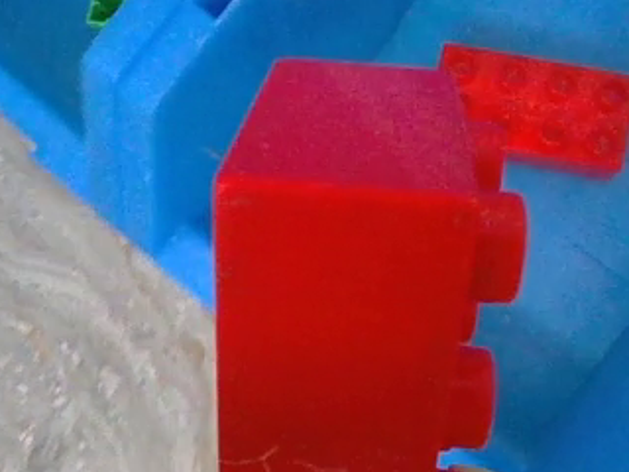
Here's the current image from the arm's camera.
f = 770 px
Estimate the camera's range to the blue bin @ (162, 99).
I'd estimate 172 mm.
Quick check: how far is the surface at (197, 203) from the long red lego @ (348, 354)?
~163 mm
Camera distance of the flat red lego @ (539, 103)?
That's 247 mm.
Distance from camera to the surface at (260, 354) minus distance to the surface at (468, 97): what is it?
Something like -187 mm.
